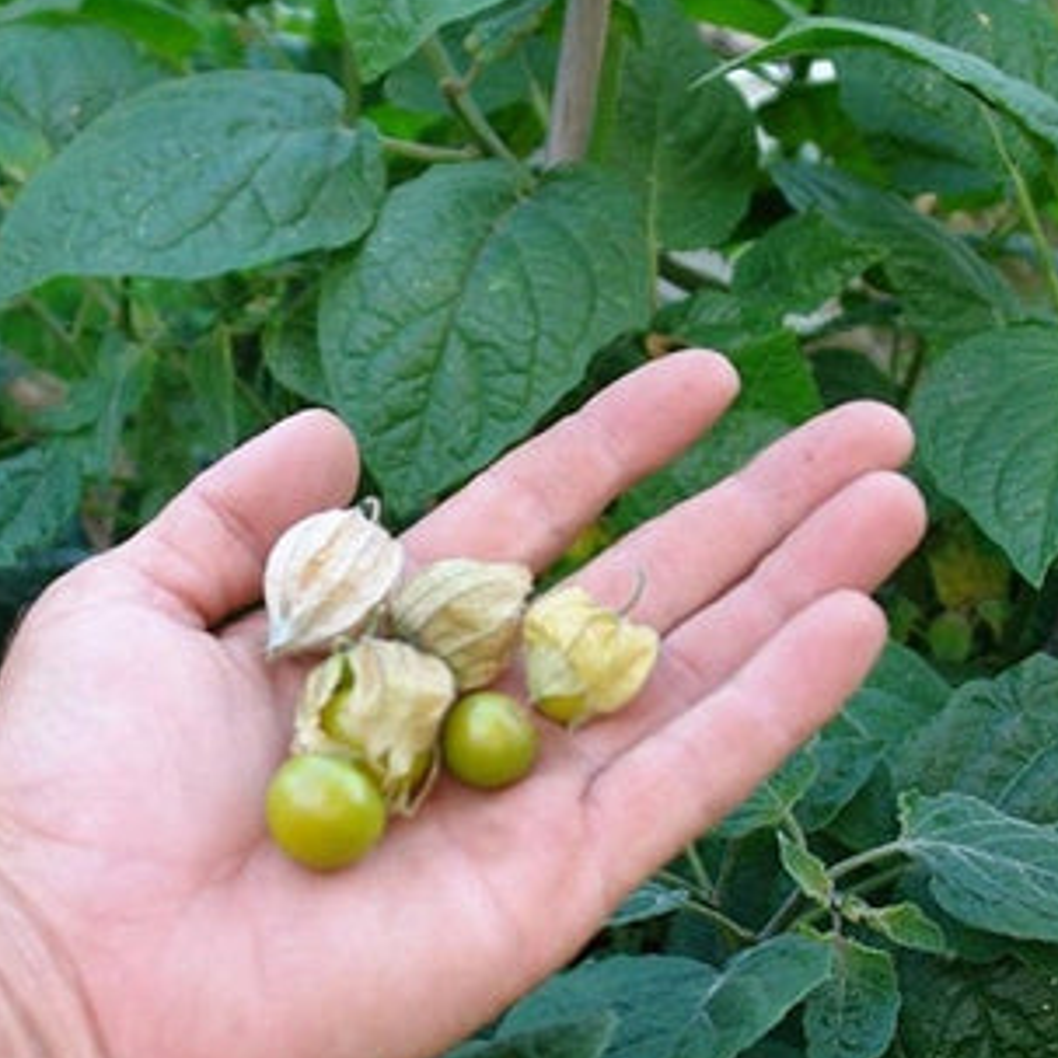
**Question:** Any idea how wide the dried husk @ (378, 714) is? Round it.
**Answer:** 3 cm

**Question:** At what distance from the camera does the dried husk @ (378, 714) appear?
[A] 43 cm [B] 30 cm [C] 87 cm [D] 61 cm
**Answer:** D

